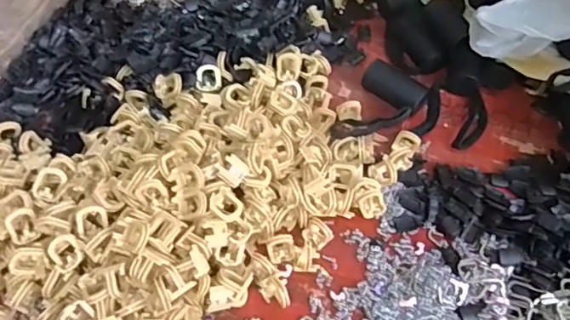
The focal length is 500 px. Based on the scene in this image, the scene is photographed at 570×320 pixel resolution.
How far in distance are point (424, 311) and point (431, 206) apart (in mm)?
93

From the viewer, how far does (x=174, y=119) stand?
1.429ft

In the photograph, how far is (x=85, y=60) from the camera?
0.458 meters

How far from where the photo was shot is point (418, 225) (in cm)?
41.8

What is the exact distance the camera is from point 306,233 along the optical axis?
1.349ft

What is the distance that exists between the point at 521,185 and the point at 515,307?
0.380ft

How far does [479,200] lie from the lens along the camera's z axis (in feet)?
1.413

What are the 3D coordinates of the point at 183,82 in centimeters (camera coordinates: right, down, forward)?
(-9.1, -6.9, 44.2)

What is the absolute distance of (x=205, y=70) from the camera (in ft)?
1.494

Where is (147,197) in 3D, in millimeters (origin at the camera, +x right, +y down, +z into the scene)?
(-106, 28, 382)

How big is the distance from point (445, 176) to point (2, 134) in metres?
0.393

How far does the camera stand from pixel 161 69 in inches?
17.58

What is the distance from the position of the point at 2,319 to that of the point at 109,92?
8.13 inches

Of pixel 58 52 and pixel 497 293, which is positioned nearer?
pixel 497 293

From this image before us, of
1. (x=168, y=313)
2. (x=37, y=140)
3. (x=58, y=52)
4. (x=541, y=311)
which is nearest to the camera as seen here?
(x=168, y=313)

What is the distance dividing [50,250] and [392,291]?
256 millimetres

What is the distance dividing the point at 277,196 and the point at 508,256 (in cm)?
19.5

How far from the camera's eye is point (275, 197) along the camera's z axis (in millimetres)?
410

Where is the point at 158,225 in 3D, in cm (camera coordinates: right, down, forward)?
(-9.2, 4.7, 36.0)

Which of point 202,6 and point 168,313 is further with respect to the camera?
point 202,6

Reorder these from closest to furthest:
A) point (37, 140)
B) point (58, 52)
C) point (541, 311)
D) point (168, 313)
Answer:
point (168, 313), point (541, 311), point (37, 140), point (58, 52)

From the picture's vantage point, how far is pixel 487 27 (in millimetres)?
413

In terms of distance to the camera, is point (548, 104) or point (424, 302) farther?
point (548, 104)
